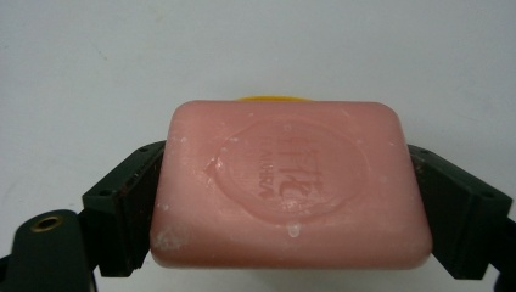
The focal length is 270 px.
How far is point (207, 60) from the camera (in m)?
0.25
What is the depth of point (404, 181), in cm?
7.4
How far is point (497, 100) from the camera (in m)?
0.18
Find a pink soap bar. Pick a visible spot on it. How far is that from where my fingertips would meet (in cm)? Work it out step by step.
Where the fingertips would meet: at (278, 161), depth ≈ 11.2 cm
Pink soap bar: at (289, 192), depth ≈ 7.1 cm
Forward = object depth − fingertip depth = 7.1 − 11.2 = -4.1 cm
Right of the fingertips ≈ 0.0 cm
Down from the fingertips ≈ 0.6 cm
Distance = √(forward² + right² + down²) = √((-4.1)² + 0.0² + 0.6²) = 4.1 cm
